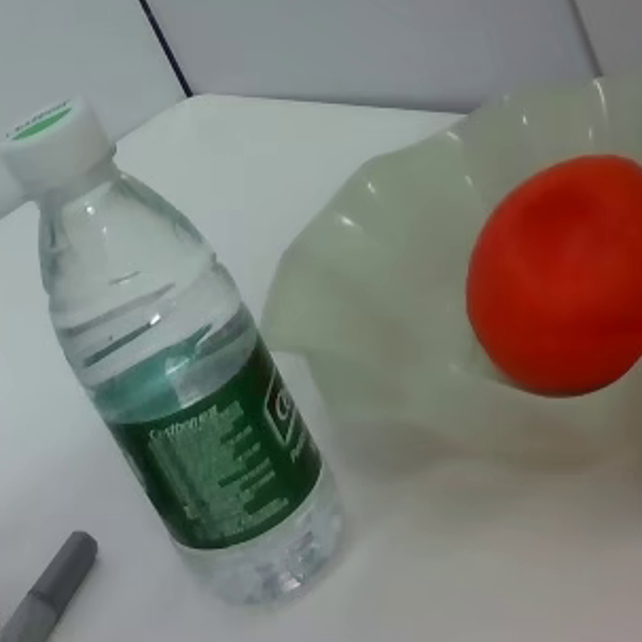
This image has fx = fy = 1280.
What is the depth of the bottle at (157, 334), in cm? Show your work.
True size ≈ 18.1 cm
Edge pixels: (45, 111), (288, 593)
Apparent size = √((288 − 45)² + (593 − 111)²) = 540 px
Distance from the camera = focal length × true size / apparent size = 1280 × 18.1 / 540 = 42.9 cm
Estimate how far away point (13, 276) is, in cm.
80.6
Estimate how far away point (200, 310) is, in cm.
40.2
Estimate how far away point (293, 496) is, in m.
0.420
